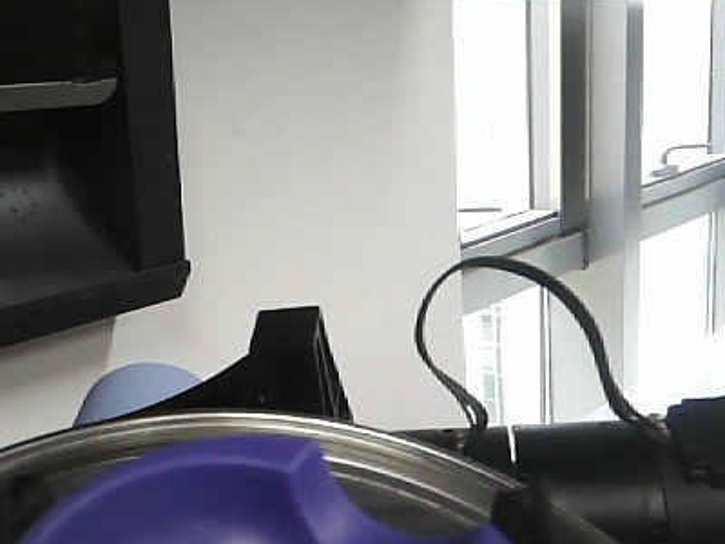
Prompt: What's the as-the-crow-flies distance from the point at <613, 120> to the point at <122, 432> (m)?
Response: approx. 1.592 m

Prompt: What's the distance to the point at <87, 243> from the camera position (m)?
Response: approx. 0.492 m

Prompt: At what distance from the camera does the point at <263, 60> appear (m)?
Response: approx. 0.638 m

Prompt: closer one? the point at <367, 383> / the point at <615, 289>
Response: the point at <367, 383>

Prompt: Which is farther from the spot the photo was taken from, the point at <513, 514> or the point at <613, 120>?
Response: the point at <613, 120>

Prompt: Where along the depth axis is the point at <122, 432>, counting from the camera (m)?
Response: approx. 0.177 m

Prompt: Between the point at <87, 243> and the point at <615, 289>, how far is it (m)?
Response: approx. 1.390 m

